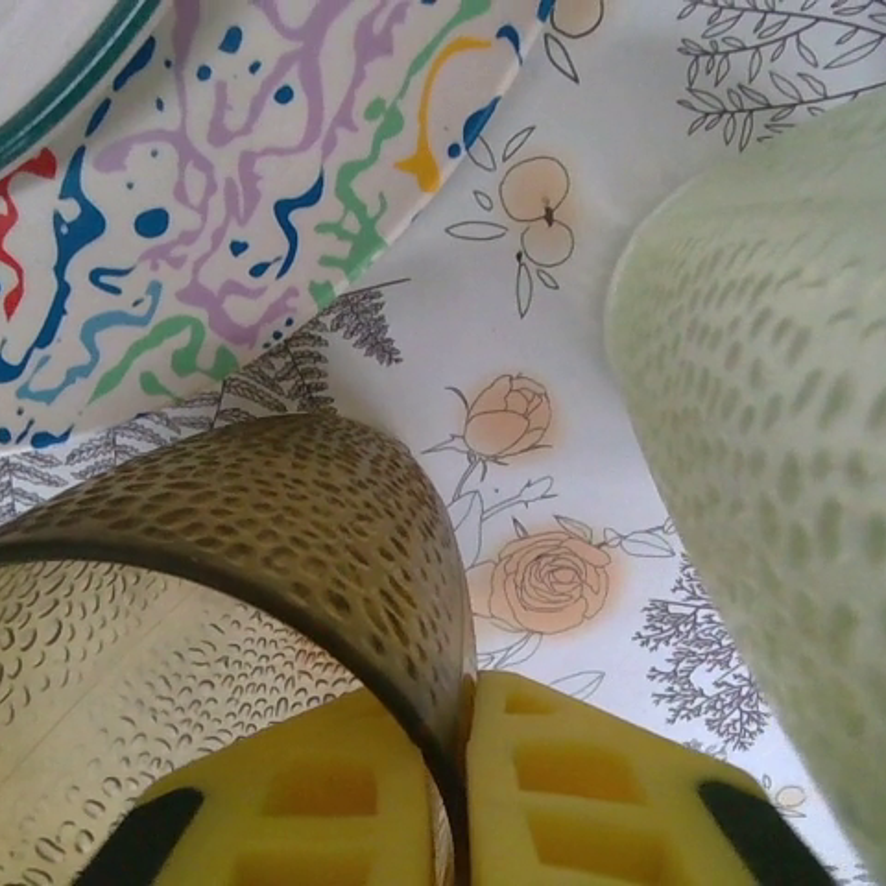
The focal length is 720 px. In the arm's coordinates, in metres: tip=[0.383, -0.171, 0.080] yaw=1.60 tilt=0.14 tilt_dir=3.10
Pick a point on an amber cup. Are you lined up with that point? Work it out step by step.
Amber cup: at (266, 536)
Going straight down, the gripper lands at: (445, 514)
Error right in the image ≈ -0.019 m
Error up in the image ≈ 0.031 m, after correcting for the viewing angle (in raw pixels, the point is below the landing spot)
Image right, in the arm's axes = (cos(yaw), sin(yaw)) = (cos(1.60), sin(1.60)) = (-0.029, 1.000)
Image up, in the arm's axes = (-sin(yaw), cos(yaw)) = (-1.000, -0.029)
Move = error right * image right + error up * image up = -0.019 * (-0.029, 1.000) + 0.031 * (-1.000, -0.029) = (-0.030, -0.020) m
New position = tip + move = (0.383, -0.171) + (-0.030, -0.020) = (0.353, -0.191) m
Distance to move = sqrt((-0.030)^2 + (-0.020)^2) = 0.036 m
Lined up (within 0.02 m)? 0.036 >= 0.02, so no
